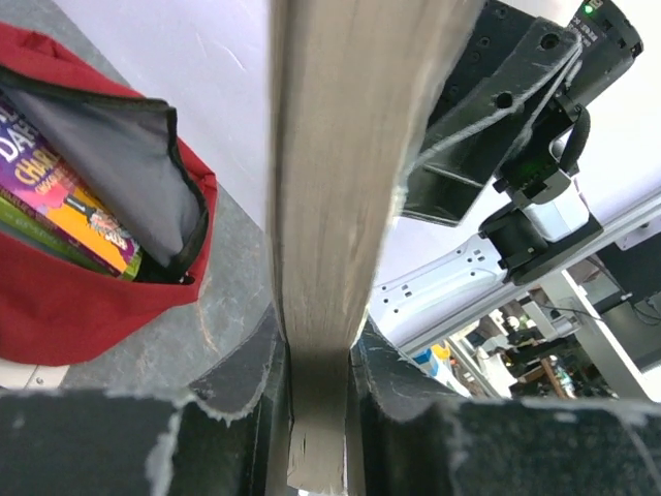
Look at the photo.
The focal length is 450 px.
> Say how much deeper the purple book at pixel (25, 171) sits than the point at (307, 133). I need it in centimeters.
33.8 cm.
> Which one is farther, camera-wise: the point at (255, 445) or the point at (357, 307)?
The point at (357, 307).
> The point at (120, 167) vs the point at (44, 361), which is nearer the lens?
The point at (44, 361).
> I'd like the distance from the camera to the point at (22, 126). I need it in centimeters.
43.2 cm.
> The point at (419, 245) closer than 200 cm to the lens? True or false?
True.
